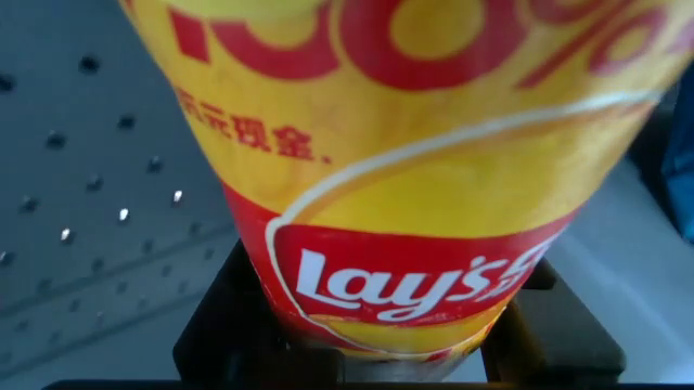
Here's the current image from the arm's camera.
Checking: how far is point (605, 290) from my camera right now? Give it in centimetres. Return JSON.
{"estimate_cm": 24.5}

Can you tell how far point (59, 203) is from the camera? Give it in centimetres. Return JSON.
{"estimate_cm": 15.5}

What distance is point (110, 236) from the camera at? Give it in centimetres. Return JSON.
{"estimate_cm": 18.1}

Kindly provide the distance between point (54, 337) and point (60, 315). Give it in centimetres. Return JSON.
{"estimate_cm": 1.7}

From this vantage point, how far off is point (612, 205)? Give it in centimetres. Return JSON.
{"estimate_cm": 29.2}

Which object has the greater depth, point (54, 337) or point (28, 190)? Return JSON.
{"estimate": "point (54, 337)"}

